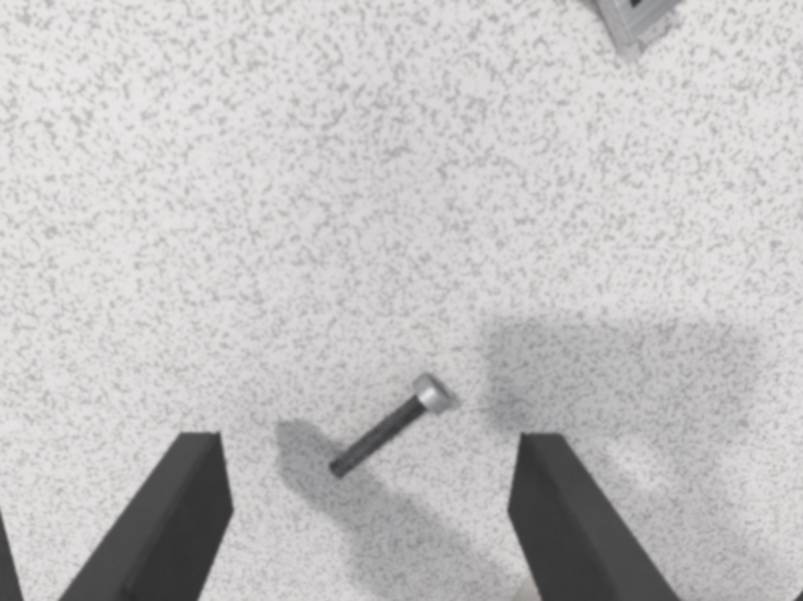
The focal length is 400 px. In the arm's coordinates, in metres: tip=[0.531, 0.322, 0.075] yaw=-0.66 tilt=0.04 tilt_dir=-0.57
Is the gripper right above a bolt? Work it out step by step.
Bolt: at (393, 424)
Spot straight below the gripper: (366, 408)
Gap right in the picture ~ 0.008 m
Gap up in the picture ~ 0.000 m
Picture right, in the arm's axes = (cos(yaw), sin(yaw)) = (cos(-0.66), sin(-0.66)) = (0.790, -0.613)
Picture up, in the arm's axes = (-sin(yaw), cos(yaw)) = (0.613, 0.790)
Move = gap right * picture right + gap up * picture up = 0.008 * (0.790, -0.613) + 0.000 * (0.613, 0.790) = (0.006, -0.005) m
Target = tip + move = (0.531, 0.322) + (0.006, -0.005) = (0.537, 0.317) m
Distance to move = sqrt(0.006**2 + (-0.005)**2) = 0.008 m
Lined up (within 0.02 m)? 0.008 < 0.02, so yes
